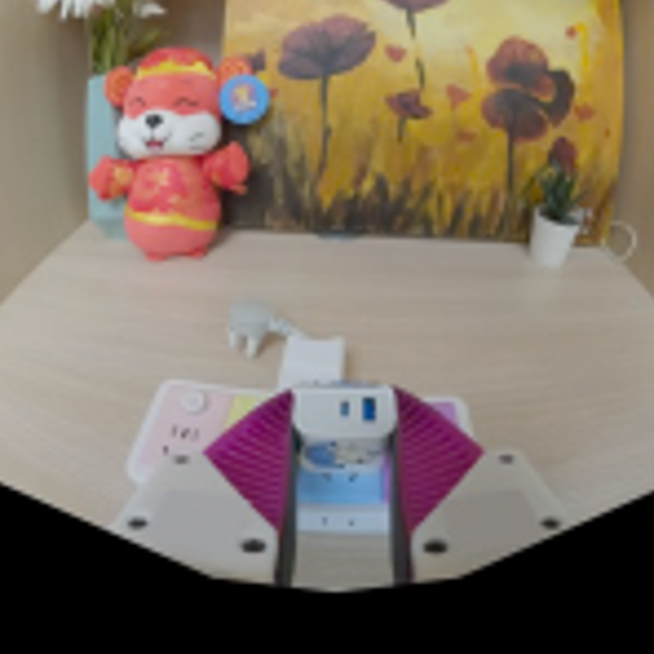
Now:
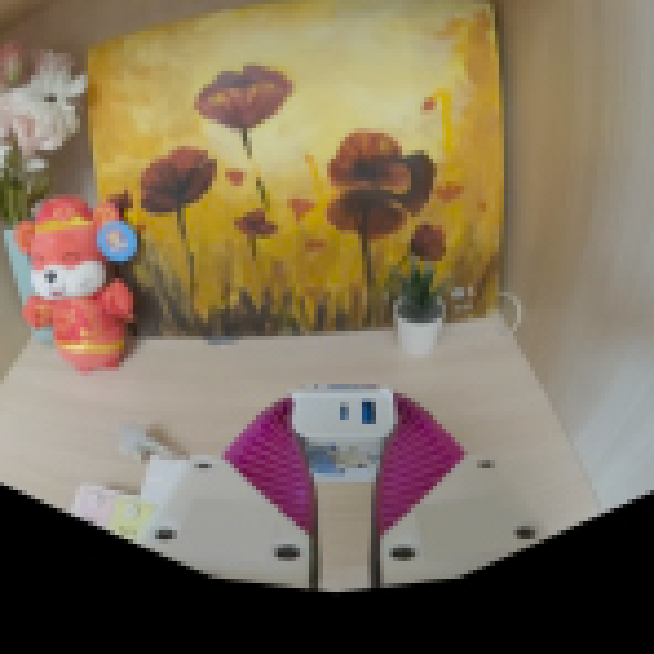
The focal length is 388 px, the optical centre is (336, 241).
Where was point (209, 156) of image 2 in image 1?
[370, 29]
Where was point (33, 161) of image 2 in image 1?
[150, 5]
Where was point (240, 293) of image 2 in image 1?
[377, 179]
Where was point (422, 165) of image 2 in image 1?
[564, 82]
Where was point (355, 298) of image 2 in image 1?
[493, 201]
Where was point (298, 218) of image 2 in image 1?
[452, 106]
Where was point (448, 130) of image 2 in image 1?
[585, 58]
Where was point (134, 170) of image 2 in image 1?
[277, 31]
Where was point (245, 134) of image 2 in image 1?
[410, 16]
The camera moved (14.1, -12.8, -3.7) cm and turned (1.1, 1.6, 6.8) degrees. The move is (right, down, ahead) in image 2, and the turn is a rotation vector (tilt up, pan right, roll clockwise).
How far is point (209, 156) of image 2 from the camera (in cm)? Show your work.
In image 1: (370, 29)
Lens distortion: too large to triangulate
Depth ≈ 41.3 cm
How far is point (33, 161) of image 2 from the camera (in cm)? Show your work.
In image 1: (150, 5)
Lens distortion: too large to triangulate
Depth ≈ 37.1 cm
